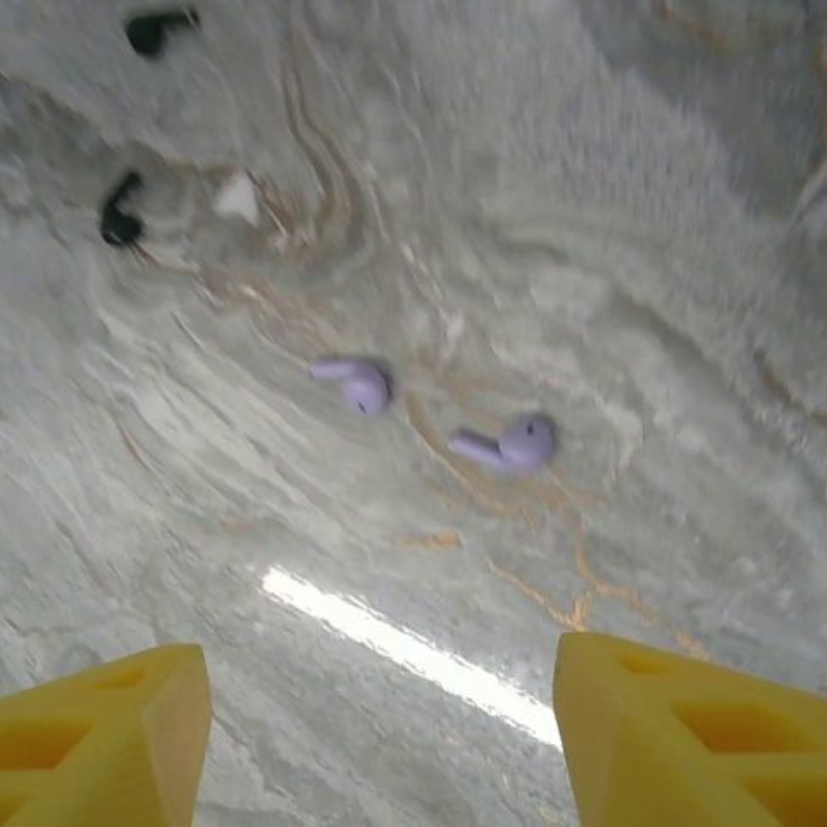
Measured sideways from the fingers, the position of the black earbud @ (147, 30) is 93 millimetres to the left.
Relative to the end effector, the marble @ (624, 219) falls on the right.
Only counting the approach direction, the black earbud @ (147, 30) is forward of the fingertip plane by 246 millimetres.
Ignoring sideways offset, the pale lilac earbud @ (526, 447) is ahead of the fingertips along the gripper's pointing direction by 111 millimetres.
Relative to the camera, the marble @ (624, 219) sits at a depth of 199 millimetres.
Relative to the jaws, the side-to-side position of the pale lilac earbud @ (526, 447) is 46 millimetres to the right.
